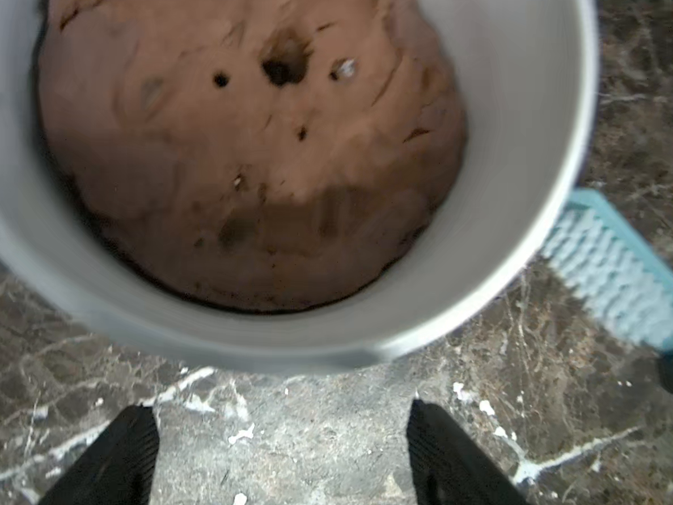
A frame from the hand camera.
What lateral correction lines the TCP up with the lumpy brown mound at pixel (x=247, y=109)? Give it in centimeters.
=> Left 1.3 centimetres.
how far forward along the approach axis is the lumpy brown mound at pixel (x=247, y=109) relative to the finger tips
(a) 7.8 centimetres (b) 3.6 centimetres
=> (a) 7.8 centimetres
